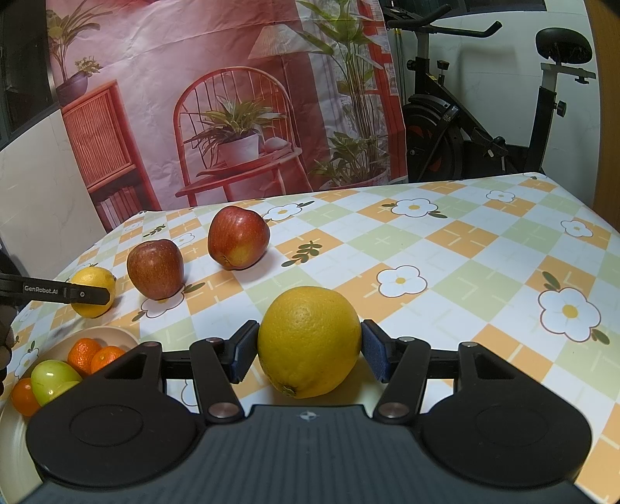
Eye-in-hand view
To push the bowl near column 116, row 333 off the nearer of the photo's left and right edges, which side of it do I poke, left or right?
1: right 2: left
1
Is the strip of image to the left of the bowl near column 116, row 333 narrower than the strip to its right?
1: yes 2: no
1
